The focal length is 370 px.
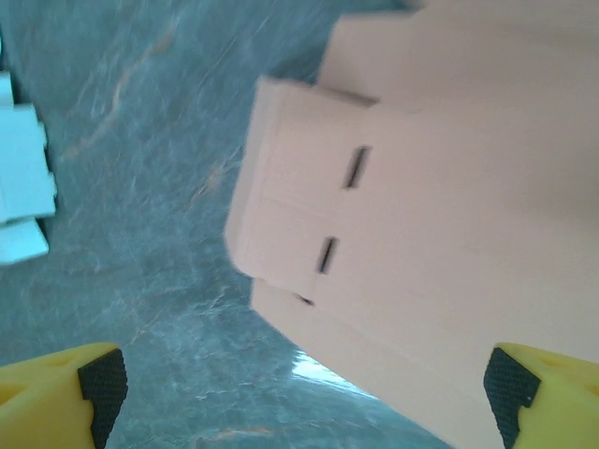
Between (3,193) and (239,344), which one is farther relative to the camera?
(3,193)

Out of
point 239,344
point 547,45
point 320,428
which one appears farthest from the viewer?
point 239,344

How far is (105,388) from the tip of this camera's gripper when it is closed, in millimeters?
48

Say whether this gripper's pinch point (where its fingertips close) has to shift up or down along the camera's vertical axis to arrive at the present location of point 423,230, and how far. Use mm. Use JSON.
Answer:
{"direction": "up", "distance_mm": 31}

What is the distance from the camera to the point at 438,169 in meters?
0.151

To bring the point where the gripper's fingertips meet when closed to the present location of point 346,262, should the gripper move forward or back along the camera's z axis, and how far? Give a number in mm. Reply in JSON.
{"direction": "forward", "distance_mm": 82}

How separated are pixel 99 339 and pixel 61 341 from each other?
6.9 cm

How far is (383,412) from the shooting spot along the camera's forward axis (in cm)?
19.5

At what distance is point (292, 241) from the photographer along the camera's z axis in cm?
18.4

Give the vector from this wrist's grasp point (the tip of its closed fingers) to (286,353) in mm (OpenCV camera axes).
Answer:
(-10, 45, 129)

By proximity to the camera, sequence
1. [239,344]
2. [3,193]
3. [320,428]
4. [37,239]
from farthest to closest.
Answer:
[37,239] → [3,193] → [239,344] → [320,428]

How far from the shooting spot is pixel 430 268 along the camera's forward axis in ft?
0.516

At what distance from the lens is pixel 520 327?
5.66 inches

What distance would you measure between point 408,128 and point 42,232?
14.10 inches

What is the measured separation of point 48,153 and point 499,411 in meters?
0.386

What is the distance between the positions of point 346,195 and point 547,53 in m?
0.095

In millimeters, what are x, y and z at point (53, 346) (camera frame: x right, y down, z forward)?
(-254, 127, 369)

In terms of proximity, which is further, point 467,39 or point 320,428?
point 320,428

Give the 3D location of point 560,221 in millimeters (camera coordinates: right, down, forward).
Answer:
(95, 0, 134)

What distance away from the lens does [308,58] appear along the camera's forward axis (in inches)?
7.57

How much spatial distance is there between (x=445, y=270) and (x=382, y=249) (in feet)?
0.093

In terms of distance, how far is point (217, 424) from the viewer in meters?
0.261

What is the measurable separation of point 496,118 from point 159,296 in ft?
0.813

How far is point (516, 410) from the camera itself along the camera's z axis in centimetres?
8.1

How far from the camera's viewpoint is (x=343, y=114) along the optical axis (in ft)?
0.533

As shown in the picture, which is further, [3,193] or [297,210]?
[3,193]

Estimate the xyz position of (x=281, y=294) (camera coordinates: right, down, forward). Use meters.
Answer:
(-0.013, 0.041, 0.208)
